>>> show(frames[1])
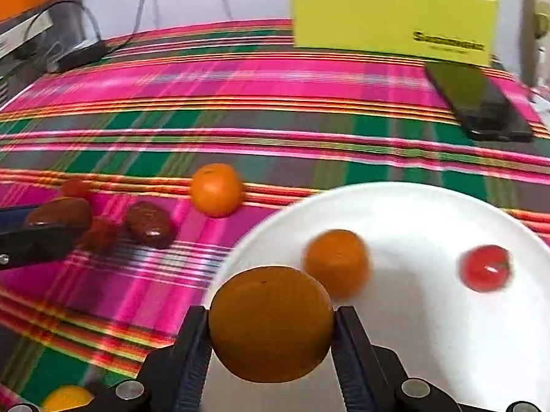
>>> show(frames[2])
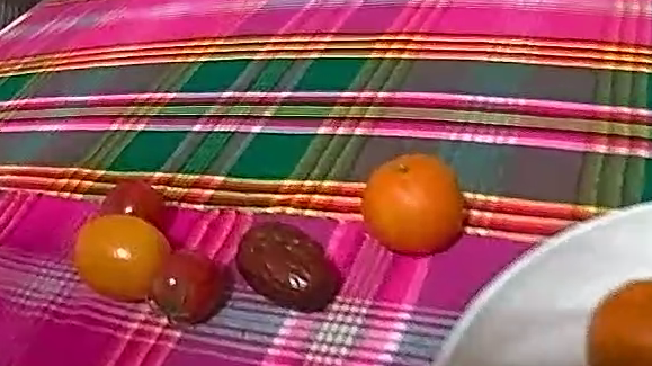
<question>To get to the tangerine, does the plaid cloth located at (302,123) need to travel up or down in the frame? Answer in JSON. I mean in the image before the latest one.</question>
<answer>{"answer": "down"}</answer>
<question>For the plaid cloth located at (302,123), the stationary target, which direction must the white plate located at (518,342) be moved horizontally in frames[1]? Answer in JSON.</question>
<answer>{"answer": "left"}</answer>
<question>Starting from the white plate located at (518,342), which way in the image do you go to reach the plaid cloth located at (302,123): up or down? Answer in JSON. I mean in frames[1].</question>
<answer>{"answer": "up"}</answer>
